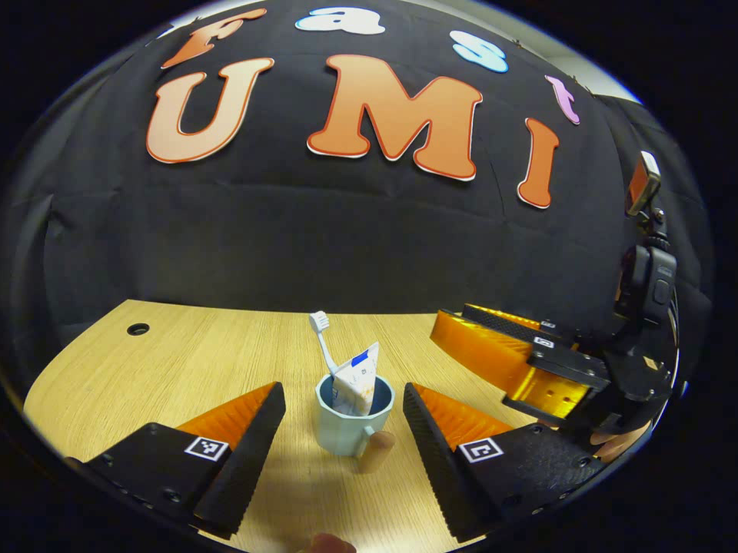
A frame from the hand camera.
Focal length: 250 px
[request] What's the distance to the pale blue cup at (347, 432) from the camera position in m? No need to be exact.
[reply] 0.20 metres
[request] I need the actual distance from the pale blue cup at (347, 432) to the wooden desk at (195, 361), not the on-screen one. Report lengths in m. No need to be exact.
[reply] 0.33 metres
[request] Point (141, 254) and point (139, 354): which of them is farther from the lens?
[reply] Point (141, 254)
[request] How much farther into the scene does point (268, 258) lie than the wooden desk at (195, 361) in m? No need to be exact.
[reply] 0.19 metres
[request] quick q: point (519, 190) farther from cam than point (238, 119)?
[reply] Yep
